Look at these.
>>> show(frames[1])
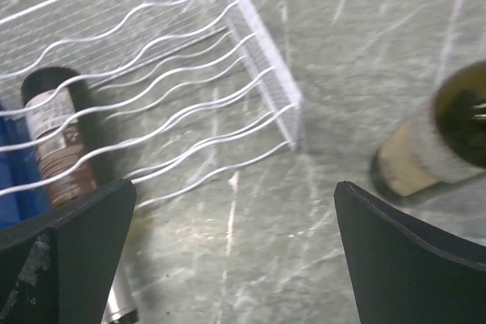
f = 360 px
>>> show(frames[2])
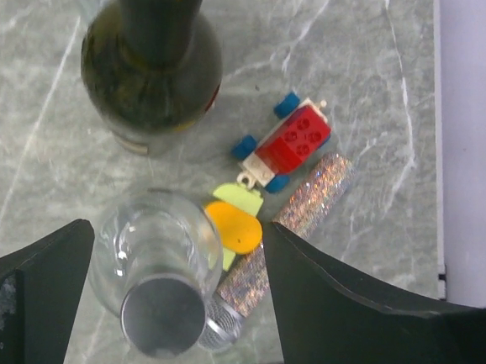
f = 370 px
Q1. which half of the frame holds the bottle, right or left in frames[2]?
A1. Left

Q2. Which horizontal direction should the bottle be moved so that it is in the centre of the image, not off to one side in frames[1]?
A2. Left

